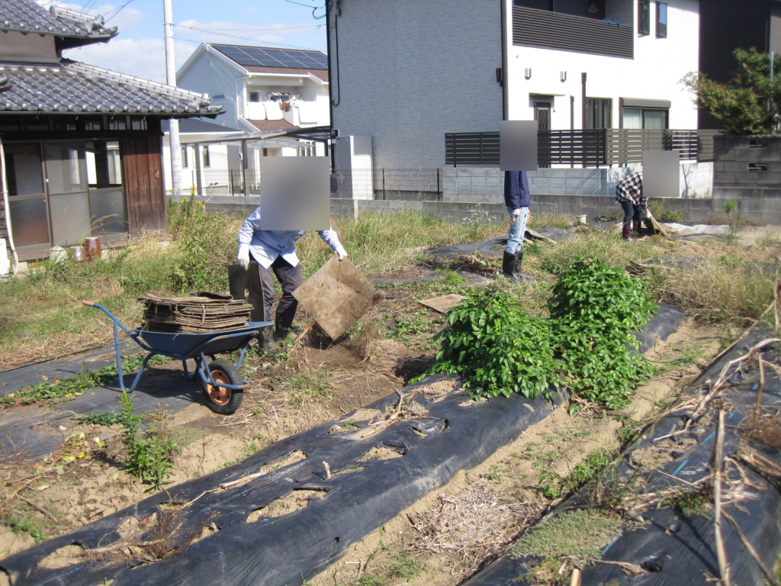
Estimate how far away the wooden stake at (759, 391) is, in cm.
364.9
